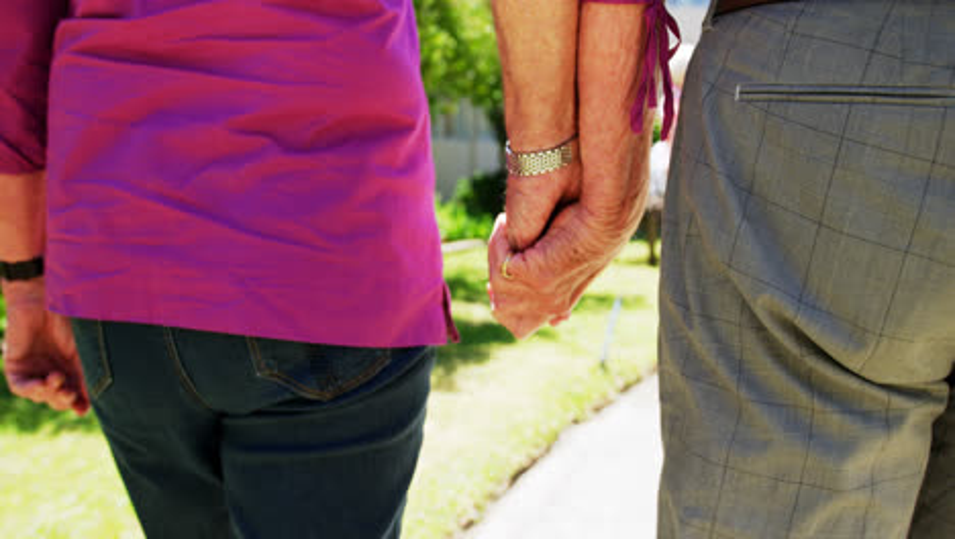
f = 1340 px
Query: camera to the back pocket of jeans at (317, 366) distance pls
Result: It's 142.6 centimeters away.
